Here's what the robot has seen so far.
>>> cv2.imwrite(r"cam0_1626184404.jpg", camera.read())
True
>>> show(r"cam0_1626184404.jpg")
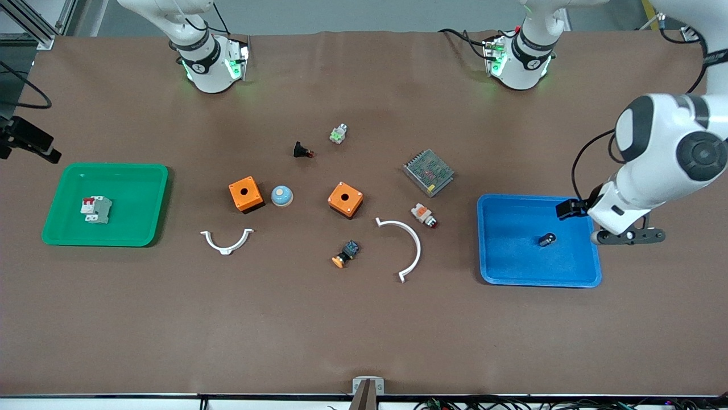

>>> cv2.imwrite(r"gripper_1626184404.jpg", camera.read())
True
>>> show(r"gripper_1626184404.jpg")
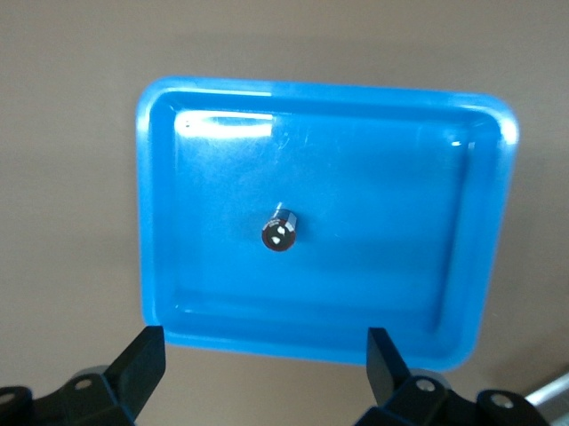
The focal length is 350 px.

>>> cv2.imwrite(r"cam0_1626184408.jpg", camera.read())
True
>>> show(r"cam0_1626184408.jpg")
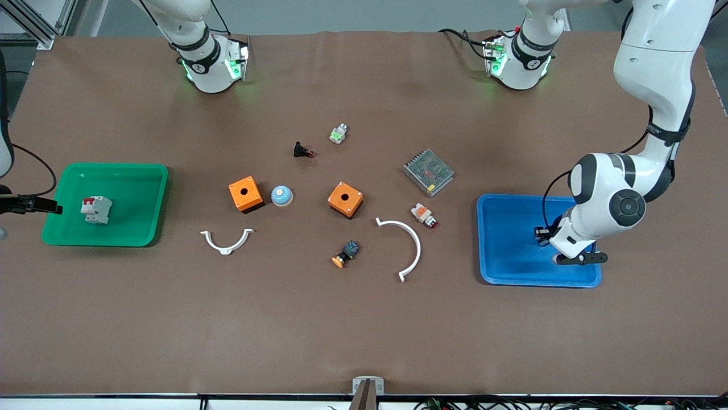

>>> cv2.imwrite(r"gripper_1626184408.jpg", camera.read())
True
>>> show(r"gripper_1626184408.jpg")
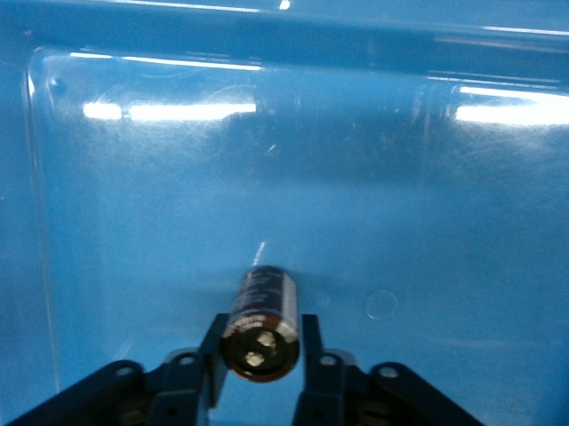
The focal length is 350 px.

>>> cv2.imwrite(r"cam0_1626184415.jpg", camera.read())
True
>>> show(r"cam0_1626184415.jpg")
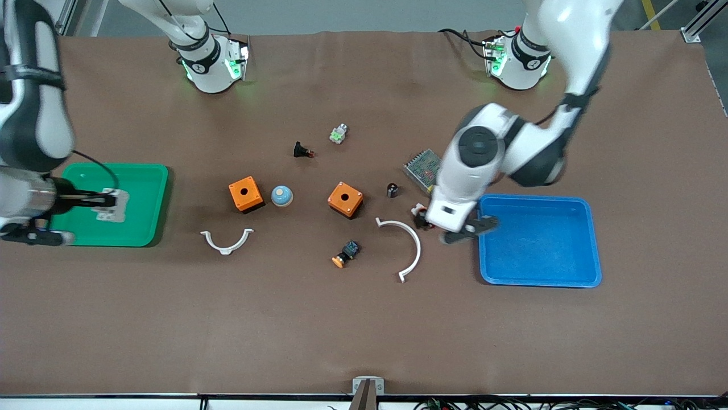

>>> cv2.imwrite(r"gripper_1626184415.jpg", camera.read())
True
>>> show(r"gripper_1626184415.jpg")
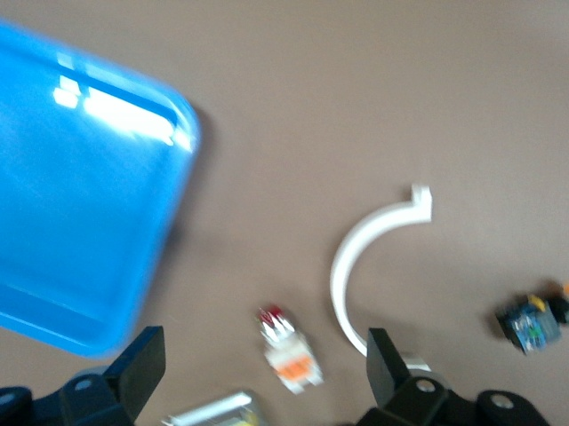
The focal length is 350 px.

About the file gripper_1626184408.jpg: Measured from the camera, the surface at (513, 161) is 6.0 in away.
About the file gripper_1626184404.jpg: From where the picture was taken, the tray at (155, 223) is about 13.1 in away.
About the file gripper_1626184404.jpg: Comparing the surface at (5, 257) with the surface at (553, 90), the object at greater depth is the surface at (5, 257).
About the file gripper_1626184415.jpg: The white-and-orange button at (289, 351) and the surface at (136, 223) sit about 7.6 in from each other.
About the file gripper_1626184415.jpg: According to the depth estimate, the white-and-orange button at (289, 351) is 12.6 in from the camera.
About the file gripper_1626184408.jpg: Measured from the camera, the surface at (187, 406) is 3.4 in away.
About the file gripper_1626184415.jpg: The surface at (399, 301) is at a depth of 13.5 in.
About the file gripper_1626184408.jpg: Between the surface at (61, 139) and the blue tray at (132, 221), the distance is 1.9 in.
